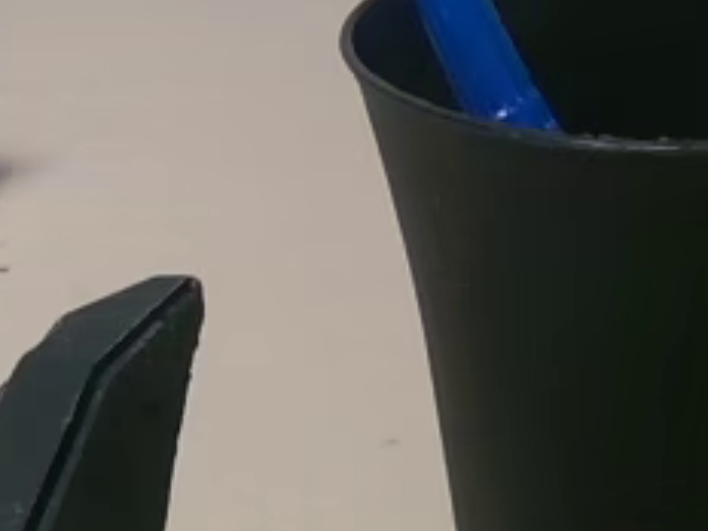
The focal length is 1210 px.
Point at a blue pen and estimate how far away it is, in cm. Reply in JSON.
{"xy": [480, 53], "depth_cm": 16.8}
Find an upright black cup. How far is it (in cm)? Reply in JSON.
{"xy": [679, 373], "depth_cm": 13.4}
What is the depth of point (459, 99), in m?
0.171
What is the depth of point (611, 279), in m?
0.128
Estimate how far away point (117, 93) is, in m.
0.474
